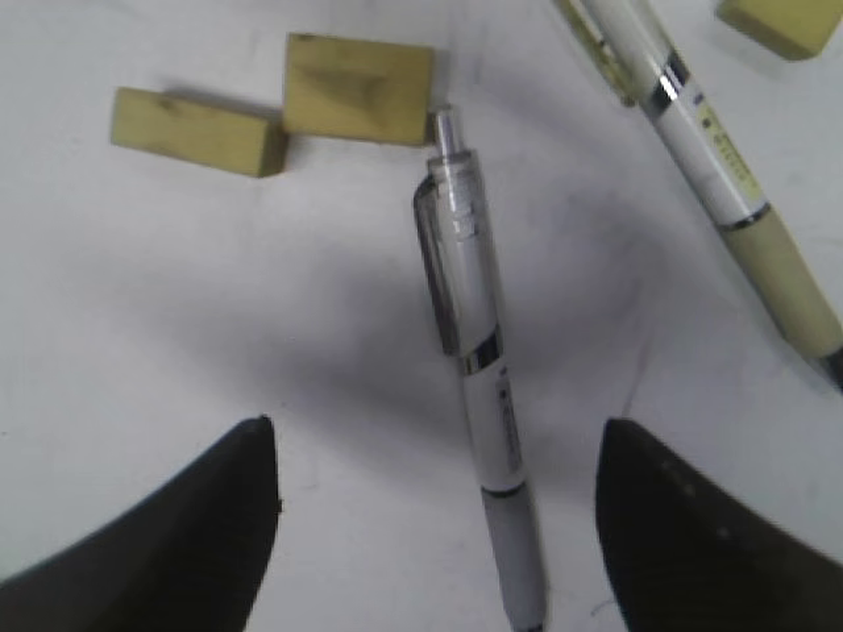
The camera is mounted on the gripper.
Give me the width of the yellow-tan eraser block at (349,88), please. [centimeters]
Close to 1.9 cm.
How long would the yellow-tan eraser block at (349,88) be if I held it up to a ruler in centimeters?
It comes to about 3.0 cm.
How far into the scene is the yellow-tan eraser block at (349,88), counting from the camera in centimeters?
I'd estimate 13.3 cm.
